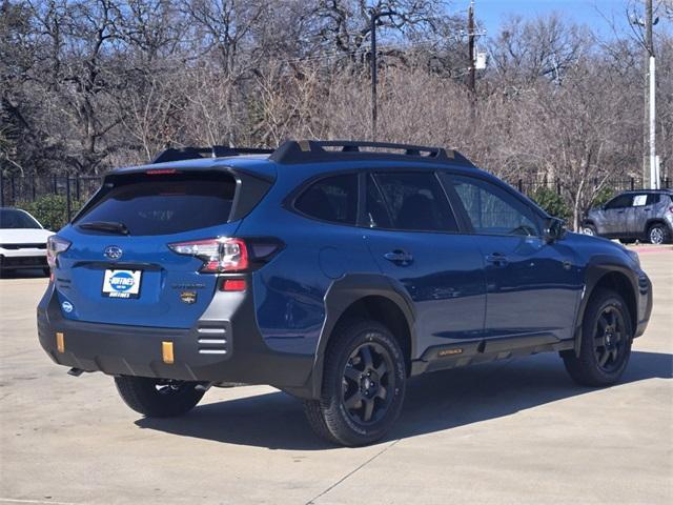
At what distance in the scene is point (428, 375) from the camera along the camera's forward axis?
32.0 ft

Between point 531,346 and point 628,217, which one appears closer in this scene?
point 531,346

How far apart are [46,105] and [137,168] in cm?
3503

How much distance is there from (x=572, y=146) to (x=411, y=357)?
1094 inches

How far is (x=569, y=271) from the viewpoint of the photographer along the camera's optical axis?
28.2 feet

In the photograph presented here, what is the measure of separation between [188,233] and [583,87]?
97.2ft

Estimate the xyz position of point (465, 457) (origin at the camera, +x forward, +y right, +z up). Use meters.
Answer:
(6.76, 0.79, -1.25)

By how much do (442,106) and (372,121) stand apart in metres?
3.36

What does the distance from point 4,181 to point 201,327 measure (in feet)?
96.2

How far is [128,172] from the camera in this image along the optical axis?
715cm

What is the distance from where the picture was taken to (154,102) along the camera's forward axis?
126ft

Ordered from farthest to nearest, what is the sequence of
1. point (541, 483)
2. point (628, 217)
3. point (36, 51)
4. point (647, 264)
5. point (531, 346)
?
point (36, 51)
point (628, 217)
point (647, 264)
point (531, 346)
point (541, 483)

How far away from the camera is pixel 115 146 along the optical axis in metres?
41.8

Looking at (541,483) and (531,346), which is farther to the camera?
(531,346)

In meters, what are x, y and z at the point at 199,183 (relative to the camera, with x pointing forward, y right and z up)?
(6.84, -0.85, 0.43)

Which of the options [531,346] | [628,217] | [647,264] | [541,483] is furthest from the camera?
[628,217]

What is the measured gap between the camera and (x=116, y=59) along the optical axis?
133ft

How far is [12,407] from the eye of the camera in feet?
27.8

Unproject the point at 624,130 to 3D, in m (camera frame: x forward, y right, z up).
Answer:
(38.12, 9.89, 4.18)

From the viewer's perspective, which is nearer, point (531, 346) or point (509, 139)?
point (531, 346)

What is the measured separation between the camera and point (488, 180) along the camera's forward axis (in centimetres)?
836

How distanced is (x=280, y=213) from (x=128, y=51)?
35.8 metres

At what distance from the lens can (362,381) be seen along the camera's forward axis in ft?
22.8
